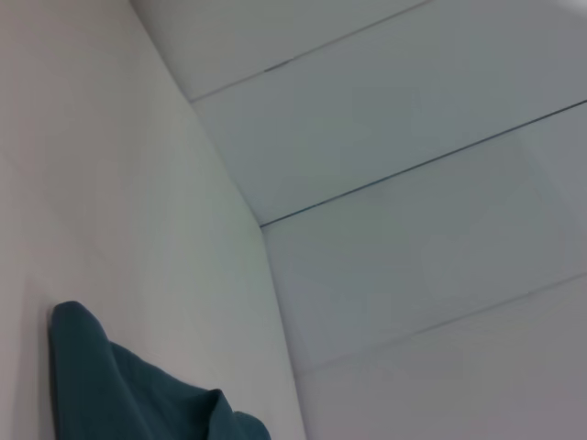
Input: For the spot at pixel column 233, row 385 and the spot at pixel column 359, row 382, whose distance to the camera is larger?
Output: The spot at pixel column 359, row 382.
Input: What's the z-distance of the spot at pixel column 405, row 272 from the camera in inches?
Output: 43.8 inches.
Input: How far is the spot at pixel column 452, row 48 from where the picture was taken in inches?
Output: 41.0 inches.
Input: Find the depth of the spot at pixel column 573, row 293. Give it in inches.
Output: 38.8 inches.
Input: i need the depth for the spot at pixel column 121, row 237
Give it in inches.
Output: 20.0 inches.
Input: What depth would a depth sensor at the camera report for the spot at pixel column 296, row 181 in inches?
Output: 47.9 inches.
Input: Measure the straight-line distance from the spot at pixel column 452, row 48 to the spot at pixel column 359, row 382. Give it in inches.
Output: 25.1 inches.
